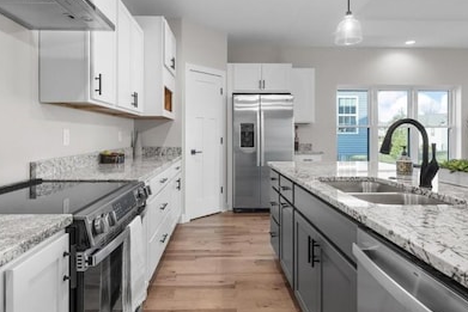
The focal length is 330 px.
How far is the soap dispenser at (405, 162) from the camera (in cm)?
200.0
